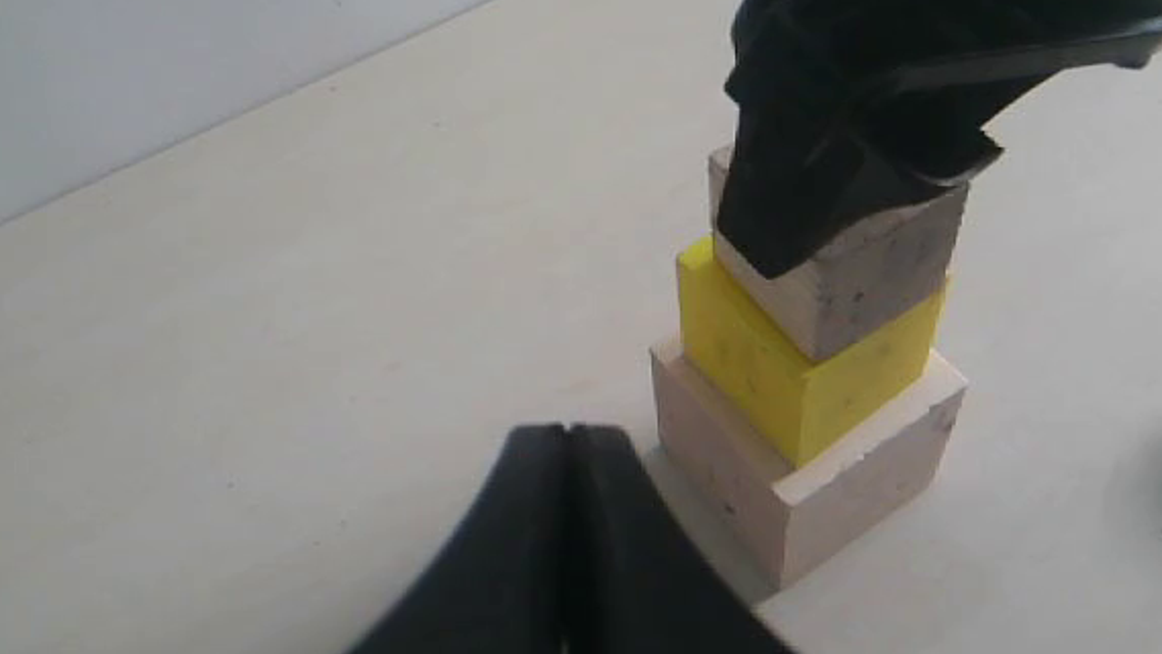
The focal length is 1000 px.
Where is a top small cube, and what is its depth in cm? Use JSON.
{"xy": [889, 258], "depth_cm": 27.2}
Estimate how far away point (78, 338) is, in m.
0.50
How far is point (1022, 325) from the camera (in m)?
0.45
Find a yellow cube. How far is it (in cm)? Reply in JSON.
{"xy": [803, 405], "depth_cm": 30.1}
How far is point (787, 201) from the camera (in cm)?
22.8
